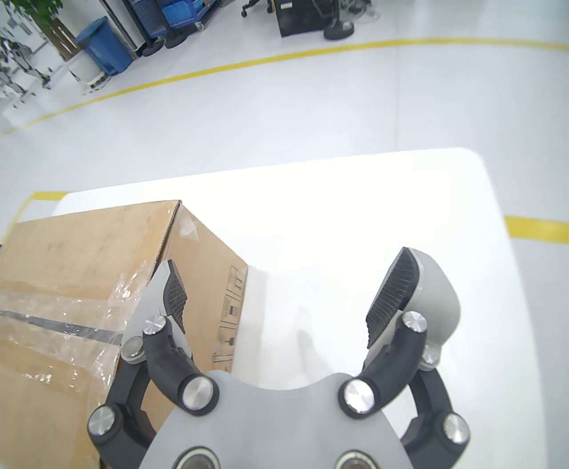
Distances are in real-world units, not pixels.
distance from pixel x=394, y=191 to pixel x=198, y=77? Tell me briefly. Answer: The distance is about 2.49 m.
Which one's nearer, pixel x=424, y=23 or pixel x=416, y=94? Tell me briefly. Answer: Pixel x=416, y=94 is in front.
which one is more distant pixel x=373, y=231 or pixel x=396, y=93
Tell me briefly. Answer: The more distant is pixel x=396, y=93.
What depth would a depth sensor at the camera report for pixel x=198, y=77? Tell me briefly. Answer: Estimated at 2.04 m.
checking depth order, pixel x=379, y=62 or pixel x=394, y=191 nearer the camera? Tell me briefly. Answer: Pretty sure it's pixel x=394, y=191.
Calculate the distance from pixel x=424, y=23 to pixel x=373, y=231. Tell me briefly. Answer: Approximately 2.38 m.
